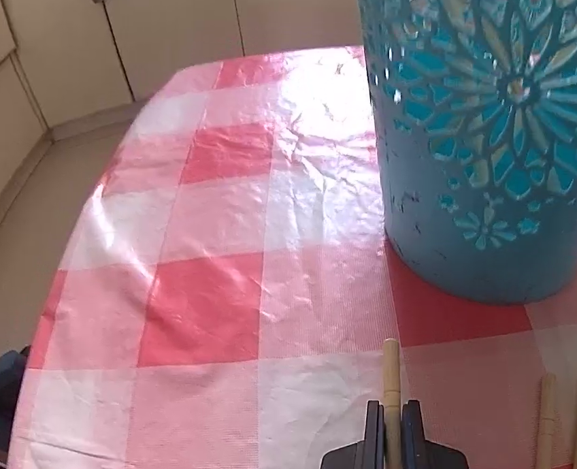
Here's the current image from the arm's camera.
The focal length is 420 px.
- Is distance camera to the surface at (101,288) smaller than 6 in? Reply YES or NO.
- NO.
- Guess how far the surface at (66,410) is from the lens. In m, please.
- 0.153 m.
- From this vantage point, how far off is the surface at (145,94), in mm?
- 1194 mm.
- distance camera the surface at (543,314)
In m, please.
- 0.147 m.
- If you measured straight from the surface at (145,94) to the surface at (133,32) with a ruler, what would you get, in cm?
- 21.4 cm.
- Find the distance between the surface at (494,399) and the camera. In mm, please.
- 127 mm.
